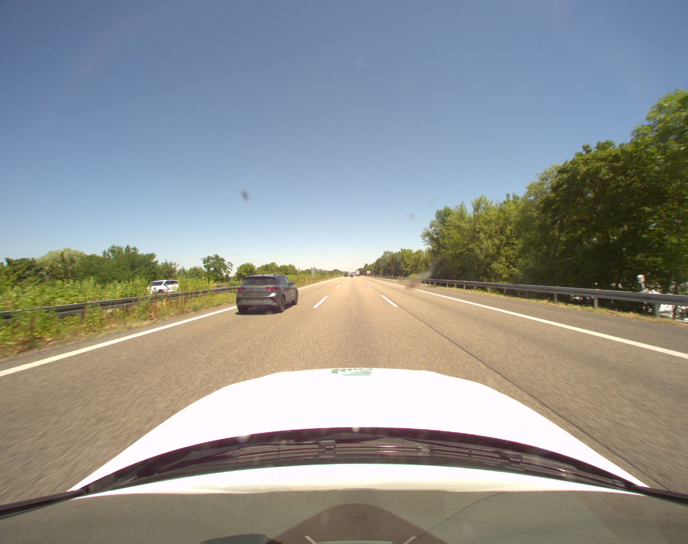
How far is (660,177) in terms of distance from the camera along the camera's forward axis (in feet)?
34.3

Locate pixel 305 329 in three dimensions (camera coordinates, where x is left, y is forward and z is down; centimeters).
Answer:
(121, 714, 162)

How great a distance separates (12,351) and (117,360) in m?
2.95

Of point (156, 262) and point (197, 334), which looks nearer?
point (197, 334)

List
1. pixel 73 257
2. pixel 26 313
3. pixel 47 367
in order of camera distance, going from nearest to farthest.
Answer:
pixel 47 367 → pixel 26 313 → pixel 73 257

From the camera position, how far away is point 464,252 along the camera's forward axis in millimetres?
31006

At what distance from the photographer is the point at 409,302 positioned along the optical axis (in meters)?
13.2

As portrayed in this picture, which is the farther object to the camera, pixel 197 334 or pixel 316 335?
pixel 197 334

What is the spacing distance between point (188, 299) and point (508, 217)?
24659mm

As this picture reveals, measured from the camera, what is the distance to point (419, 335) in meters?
6.30

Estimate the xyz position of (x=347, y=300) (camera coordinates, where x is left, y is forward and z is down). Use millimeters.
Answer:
(64, 15142, 1726)

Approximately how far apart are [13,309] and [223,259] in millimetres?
59834

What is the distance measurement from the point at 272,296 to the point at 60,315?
5617 millimetres

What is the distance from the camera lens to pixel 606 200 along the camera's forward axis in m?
11.9

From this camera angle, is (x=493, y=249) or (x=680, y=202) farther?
(x=493, y=249)

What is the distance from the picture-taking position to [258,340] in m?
5.99

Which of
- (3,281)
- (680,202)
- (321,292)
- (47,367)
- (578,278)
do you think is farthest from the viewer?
(3,281)

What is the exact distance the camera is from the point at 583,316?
8.53m

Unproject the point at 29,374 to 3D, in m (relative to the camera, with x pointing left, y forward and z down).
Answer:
(5.11, 4.12, 1.64)

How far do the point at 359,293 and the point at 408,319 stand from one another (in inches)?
440

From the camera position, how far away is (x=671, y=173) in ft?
32.5

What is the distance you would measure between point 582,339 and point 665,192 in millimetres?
10805

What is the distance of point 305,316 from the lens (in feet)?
31.2
